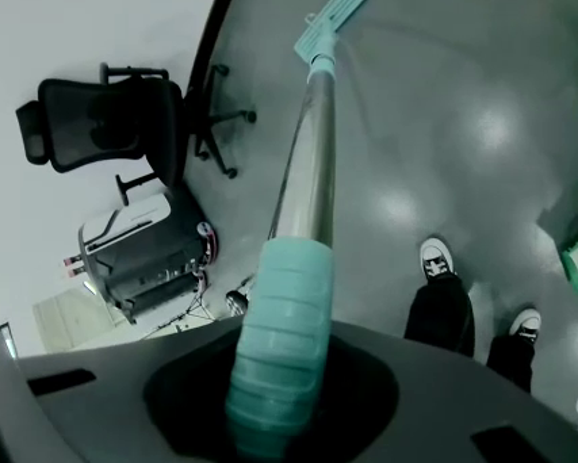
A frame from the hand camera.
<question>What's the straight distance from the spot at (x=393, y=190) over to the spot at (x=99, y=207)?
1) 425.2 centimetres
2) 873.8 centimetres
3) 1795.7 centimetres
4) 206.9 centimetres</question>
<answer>4) 206.9 centimetres</answer>
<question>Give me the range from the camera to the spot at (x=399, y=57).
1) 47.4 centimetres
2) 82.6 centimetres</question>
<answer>1) 47.4 centimetres</answer>
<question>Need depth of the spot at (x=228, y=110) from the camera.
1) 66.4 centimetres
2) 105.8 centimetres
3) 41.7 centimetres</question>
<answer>2) 105.8 centimetres</answer>
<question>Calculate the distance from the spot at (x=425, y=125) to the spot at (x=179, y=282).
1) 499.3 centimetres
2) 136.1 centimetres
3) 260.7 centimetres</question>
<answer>3) 260.7 centimetres</answer>
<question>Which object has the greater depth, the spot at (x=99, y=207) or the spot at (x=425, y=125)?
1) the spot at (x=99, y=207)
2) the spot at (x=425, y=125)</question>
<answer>1) the spot at (x=99, y=207)</answer>
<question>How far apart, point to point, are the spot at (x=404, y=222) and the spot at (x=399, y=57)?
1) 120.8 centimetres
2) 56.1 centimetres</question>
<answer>2) 56.1 centimetres</answer>
